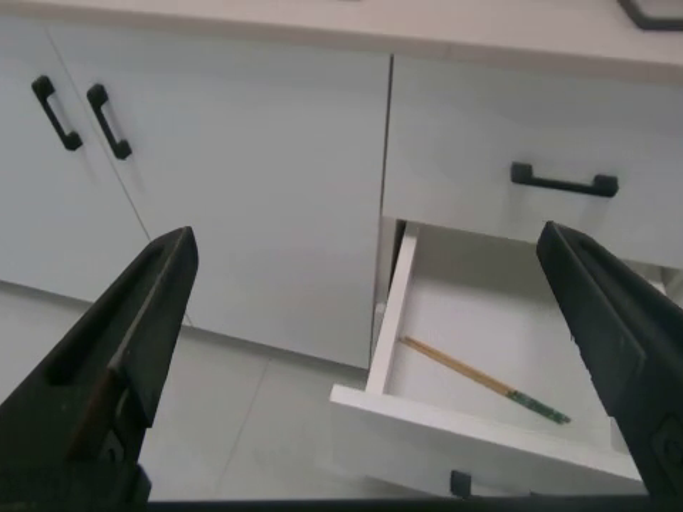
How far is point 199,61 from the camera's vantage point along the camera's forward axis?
48.7 centimetres

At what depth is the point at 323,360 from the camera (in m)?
1.011

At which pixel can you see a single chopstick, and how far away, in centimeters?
(481, 377), 65.4 centimeters

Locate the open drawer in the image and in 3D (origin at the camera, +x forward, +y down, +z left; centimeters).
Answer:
(389,334), at (54.8, 9.3, -5.3)

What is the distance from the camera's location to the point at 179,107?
54.0 centimetres

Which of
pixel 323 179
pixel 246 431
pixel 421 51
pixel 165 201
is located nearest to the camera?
pixel 421 51

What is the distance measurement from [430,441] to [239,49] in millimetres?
436

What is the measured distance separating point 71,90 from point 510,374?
26.83 inches

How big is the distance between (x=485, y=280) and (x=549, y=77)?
40.6 cm

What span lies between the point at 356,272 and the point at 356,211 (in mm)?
125

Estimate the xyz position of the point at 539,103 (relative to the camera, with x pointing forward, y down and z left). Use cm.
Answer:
(43.9, -14.2, -18.2)

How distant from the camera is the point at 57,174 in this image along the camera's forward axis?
0.685m

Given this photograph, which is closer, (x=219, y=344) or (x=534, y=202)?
(x=534, y=202)

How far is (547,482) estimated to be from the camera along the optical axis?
468mm

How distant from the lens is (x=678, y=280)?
579mm

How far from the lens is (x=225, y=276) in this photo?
2.567ft

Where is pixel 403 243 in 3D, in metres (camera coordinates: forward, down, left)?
(0.636, -0.016, -0.080)

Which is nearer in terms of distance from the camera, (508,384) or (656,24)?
(656,24)

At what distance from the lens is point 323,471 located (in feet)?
2.865
